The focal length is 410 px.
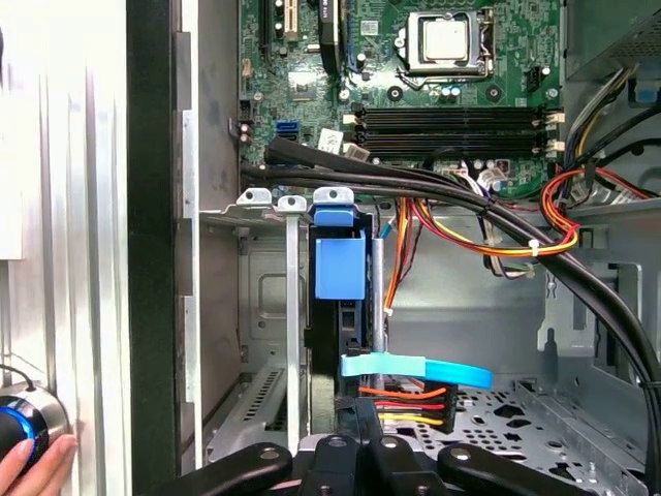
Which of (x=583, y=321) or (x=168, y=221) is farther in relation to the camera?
(x=583, y=321)

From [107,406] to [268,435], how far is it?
0.215m

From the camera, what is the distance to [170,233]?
0.161 meters

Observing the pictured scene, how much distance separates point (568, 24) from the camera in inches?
12.22

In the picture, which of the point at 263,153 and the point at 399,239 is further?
the point at 263,153

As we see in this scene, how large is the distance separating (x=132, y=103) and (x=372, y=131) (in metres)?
0.186

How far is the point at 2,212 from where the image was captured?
346 mm

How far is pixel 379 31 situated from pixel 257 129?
0.121m

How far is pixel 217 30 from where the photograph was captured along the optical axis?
0.881ft

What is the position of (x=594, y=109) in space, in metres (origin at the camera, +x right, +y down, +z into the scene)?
(0.194, -0.106, 0.297)

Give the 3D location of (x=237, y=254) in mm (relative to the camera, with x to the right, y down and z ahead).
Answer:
(-75, 1, 327)

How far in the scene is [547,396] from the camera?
0.311 metres

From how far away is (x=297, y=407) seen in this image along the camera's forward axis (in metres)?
0.181

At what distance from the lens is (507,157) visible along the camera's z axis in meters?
0.309

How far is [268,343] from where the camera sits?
1.086 ft

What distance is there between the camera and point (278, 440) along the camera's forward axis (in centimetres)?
20.2

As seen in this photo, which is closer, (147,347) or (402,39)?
(147,347)

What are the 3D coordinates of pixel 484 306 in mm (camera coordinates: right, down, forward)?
(125, 43, 330)

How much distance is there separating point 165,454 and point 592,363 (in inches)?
10.56

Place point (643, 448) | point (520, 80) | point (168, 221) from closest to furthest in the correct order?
1. point (168, 221)
2. point (643, 448)
3. point (520, 80)

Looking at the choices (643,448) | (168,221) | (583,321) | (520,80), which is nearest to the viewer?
(168,221)

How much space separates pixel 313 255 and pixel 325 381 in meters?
0.056

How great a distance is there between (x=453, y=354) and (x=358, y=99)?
0.708ft
